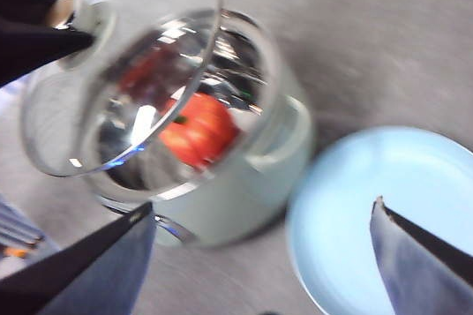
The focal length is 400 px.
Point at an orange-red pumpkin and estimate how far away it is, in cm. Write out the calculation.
Position in the image: (200, 129)
Edges: (179, 159), (224, 105)
Span in pixels = sqrt((224 - 179)**2 + (159 - 105)**2) = 70 px
True span ~ 7.4 cm
Depth = focal length * true span / span in pixels = 400 * 7.4 / 70 = 42.3 cm
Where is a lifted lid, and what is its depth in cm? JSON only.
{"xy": [125, 57], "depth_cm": 43.7}
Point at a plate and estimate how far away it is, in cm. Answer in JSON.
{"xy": [424, 190], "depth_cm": 38.8}
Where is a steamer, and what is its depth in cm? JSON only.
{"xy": [239, 181], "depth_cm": 35.1}
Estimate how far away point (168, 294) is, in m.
0.44
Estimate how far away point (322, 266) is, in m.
0.39
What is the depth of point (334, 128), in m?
0.47
